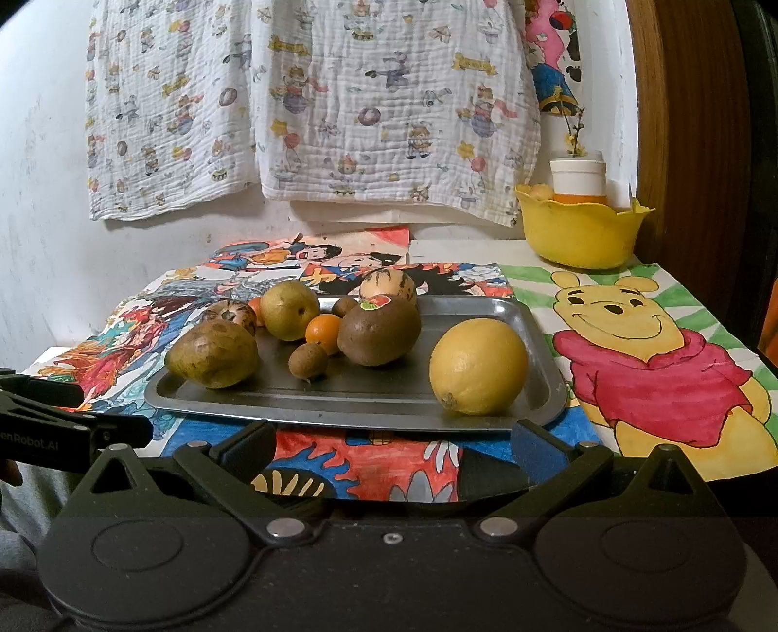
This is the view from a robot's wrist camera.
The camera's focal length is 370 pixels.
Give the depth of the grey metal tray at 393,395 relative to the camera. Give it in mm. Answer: 243 millimetres
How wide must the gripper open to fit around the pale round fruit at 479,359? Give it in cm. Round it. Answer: 5 centimetres
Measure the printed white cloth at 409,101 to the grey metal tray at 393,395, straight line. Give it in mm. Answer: 485 millimetres
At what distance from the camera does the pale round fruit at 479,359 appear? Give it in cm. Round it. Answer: 19 centimetres
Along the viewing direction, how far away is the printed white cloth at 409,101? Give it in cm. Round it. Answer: 50 centimetres
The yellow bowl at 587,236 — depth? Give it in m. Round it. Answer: 0.40 metres
